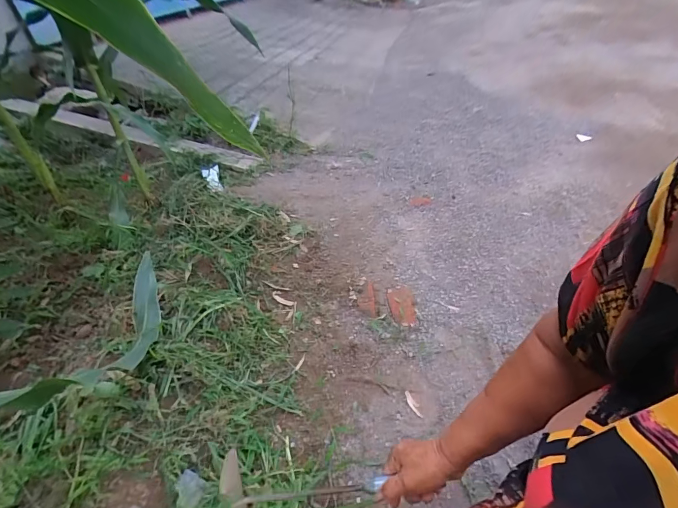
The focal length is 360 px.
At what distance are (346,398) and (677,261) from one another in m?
0.64

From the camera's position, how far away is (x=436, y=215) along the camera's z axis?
1.16 m

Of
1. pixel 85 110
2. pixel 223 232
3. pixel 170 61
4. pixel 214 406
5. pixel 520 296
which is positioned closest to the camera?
pixel 170 61

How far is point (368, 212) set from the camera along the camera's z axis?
124.1 cm

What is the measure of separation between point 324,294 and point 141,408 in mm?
465

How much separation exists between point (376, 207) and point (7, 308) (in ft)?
3.42

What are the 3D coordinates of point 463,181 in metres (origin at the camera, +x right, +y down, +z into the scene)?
(0.445, -0.261, 1.301)

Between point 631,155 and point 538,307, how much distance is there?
2.963 feet

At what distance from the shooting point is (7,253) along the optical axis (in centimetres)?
112.3

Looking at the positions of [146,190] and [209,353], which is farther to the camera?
[146,190]

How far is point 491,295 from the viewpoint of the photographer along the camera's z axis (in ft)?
2.88

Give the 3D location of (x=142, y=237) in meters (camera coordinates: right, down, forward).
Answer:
(-0.561, -0.049, 1.044)

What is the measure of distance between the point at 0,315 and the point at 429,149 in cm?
153.5

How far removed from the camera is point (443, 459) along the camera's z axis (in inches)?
17.31

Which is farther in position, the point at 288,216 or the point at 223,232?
the point at 288,216

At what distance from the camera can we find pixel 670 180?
200 mm

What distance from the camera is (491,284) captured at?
0.90 meters

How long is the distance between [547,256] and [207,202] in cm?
97.7

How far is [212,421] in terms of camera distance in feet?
2.07

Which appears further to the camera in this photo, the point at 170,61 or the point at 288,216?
the point at 288,216

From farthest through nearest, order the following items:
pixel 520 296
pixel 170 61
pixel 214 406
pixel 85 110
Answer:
pixel 85 110 → pixel 520 296 → pixel 214 406 → pixel 170 61

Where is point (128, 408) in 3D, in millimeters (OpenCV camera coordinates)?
(-376, 276, 650)

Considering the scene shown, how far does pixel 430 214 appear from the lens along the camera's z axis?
3.794 feet
